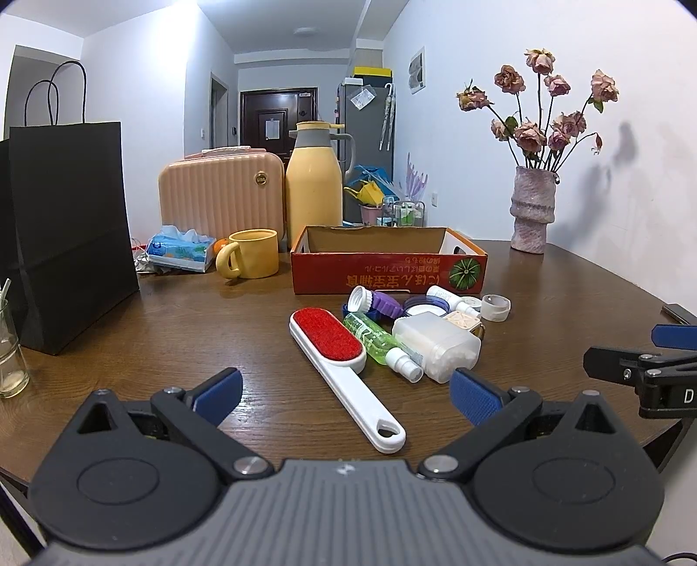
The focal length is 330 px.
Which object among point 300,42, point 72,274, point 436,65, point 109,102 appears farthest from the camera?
point 300,42

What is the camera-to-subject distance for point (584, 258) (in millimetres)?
813

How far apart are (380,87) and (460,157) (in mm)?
1783

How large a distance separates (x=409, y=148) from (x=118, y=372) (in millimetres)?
2746

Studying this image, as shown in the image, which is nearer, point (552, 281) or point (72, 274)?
point (72, 274)

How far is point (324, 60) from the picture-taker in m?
3.900

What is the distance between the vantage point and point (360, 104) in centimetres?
288.5

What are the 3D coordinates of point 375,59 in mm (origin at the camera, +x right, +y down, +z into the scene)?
(336, -2784, 3195)

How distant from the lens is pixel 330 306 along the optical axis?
0.490m

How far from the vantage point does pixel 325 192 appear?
28.64 inches

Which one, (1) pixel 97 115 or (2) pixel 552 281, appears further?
(1) pixel 97 115

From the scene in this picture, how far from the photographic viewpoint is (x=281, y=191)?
0.716 m

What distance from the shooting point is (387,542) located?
0.040 m

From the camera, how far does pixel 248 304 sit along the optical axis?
19.64 inches

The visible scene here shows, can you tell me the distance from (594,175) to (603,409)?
99.8 centimetres

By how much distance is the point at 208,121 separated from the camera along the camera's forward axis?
3031 mm

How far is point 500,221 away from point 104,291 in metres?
1.466

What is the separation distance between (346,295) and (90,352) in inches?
15.99

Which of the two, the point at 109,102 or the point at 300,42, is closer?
the point at 109,102

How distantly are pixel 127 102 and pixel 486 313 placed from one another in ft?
11.013

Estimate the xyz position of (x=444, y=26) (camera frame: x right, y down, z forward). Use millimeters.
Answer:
(626, -1712, 1519)

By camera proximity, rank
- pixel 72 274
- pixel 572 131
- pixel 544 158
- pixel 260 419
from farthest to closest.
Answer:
pixel 544 158 → pixel 572 131 → pixel 72 274 → pixel 260 419

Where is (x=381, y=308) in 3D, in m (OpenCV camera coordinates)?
(0.045, 0.024, 0.426)
